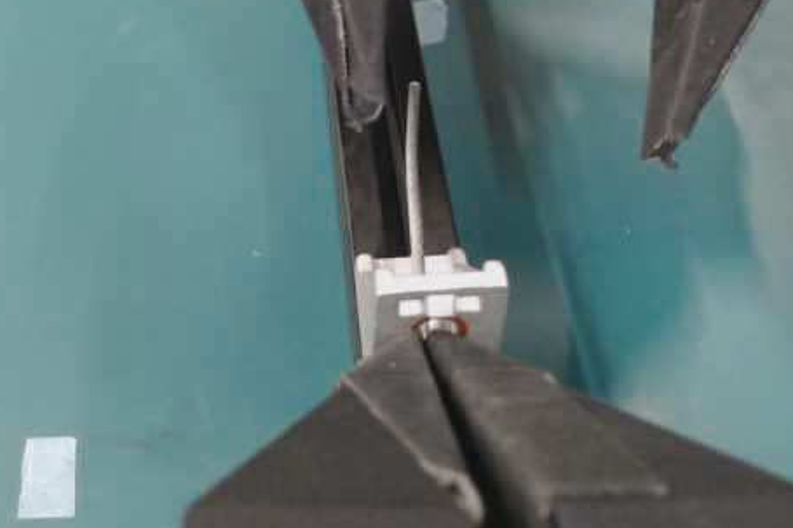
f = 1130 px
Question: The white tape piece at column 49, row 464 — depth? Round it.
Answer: Approx. 9 inches.

